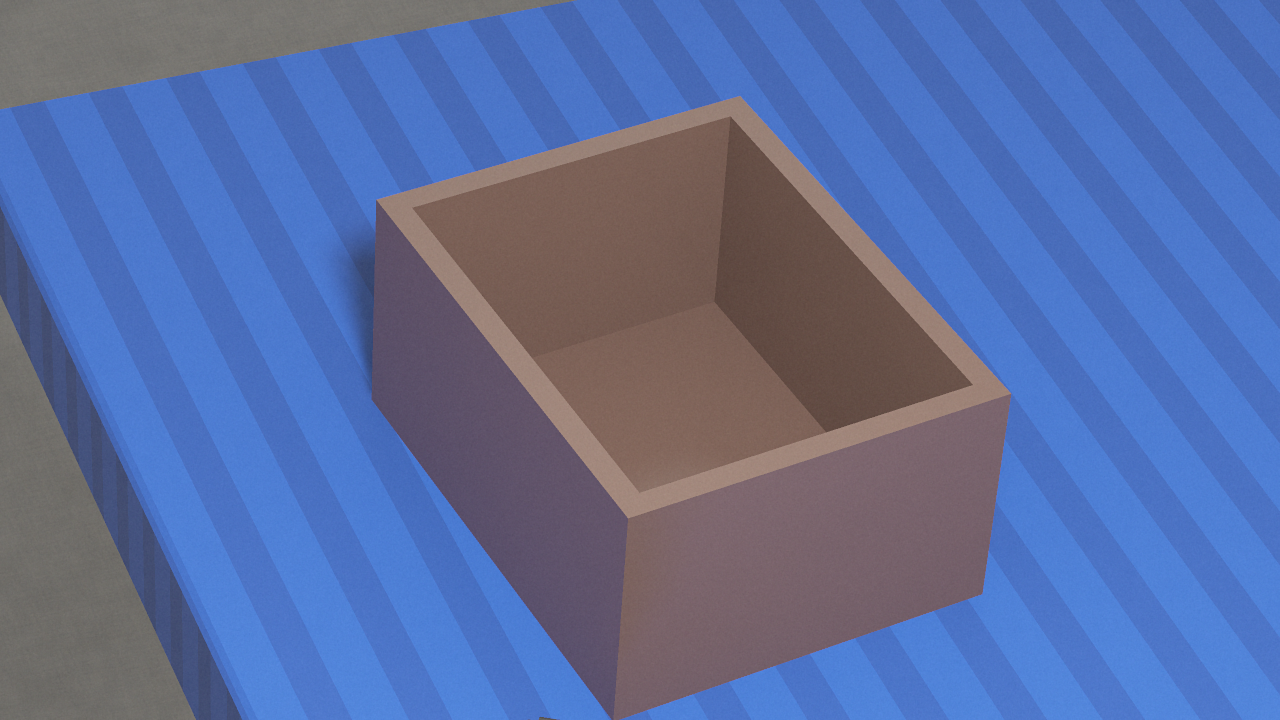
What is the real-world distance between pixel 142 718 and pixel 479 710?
1171mm

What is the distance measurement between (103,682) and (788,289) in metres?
1.152

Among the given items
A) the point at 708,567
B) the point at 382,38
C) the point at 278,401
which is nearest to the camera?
the point at 708,567

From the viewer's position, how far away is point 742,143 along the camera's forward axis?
2.834 ft

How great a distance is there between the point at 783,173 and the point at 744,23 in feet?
0.421

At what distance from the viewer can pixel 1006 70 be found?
96.7 cm

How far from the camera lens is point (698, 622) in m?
0.801

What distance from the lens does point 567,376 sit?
87.5 cm

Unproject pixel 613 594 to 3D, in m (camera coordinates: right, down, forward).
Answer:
(-0.005, 0.042, 0.789)

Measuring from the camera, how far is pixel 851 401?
85.3 centimetres

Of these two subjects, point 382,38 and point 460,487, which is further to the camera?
point 382,38

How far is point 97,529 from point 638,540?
129.6 cm

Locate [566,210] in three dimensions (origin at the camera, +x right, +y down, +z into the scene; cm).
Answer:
(-1.4, -2.9, 85.8)

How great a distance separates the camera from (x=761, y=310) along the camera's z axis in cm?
87.7

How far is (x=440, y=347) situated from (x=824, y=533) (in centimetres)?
8.3

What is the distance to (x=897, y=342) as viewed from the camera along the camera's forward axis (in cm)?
82.9

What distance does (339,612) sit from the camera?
82.4 cm

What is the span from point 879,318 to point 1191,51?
17.3 cm

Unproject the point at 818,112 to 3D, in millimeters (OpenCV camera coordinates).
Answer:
(38, -53, 951)

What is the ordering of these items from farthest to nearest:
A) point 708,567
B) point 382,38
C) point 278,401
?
point 382,38 → point 278,401 → point 708,567

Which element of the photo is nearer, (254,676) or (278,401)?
(254,676)

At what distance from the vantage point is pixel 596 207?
0.862 metres

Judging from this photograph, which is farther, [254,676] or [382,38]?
[382,38]
